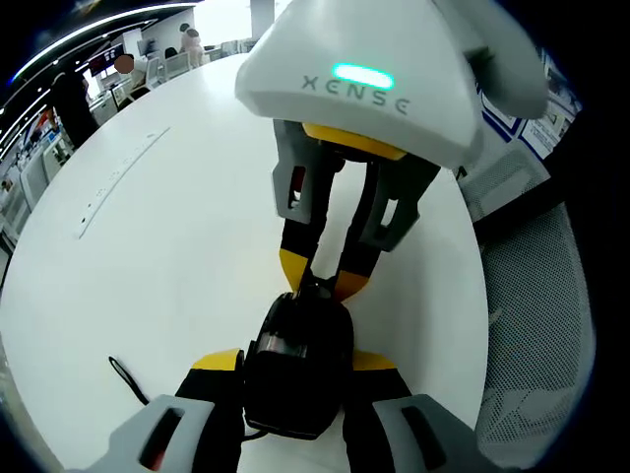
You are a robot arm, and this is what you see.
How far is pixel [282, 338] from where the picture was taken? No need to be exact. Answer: 79 mm
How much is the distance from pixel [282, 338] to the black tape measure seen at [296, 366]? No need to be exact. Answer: 13 mm
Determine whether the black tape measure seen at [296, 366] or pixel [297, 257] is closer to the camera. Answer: the black tape measure seen at [296, 366]
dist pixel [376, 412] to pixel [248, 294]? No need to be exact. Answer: 141 mm
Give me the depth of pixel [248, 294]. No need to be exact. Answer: 172 mm
